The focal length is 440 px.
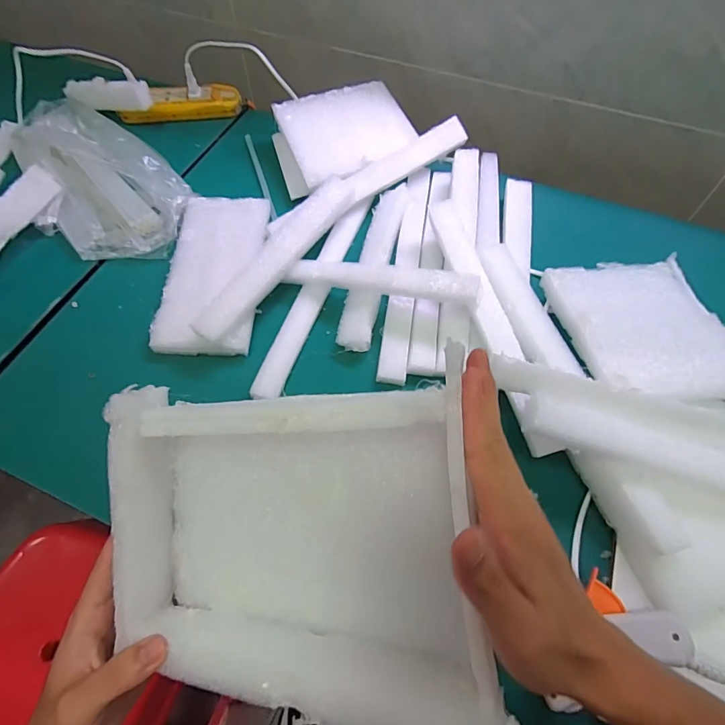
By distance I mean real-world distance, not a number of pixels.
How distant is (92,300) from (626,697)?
584mm

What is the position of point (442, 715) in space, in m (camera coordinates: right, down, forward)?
(0.038, 0.167, 0.206)

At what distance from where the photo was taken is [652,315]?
0.440 meters

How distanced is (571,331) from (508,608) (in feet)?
1.052

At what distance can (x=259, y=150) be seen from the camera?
645 millimetres

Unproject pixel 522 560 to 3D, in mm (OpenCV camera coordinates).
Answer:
(75, 93, 204)

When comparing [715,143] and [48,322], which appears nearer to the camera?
[48,322]

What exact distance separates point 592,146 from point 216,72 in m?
0.672

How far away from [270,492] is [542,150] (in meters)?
0.697

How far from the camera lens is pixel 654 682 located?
21.8 cm

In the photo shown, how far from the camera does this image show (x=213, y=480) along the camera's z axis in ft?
0.945

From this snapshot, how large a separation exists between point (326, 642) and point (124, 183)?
0.591 metres

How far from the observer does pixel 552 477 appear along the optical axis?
15.65 inches

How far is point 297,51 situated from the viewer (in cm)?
74.0

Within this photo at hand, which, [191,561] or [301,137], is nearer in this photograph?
[191,561]

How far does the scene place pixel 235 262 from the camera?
0.524 m

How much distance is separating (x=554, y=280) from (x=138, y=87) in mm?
621

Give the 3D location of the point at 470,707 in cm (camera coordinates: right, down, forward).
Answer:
(5.0, 16.1, 20.4)

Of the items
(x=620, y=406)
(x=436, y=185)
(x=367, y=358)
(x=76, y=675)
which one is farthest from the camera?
(x=436, y=185)

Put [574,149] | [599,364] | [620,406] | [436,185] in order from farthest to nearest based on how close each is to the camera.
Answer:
[574,149]
[436,185]
[599,364]
[620,406]

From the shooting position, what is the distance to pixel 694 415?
37.0 cm

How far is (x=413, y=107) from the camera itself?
2.466 ft
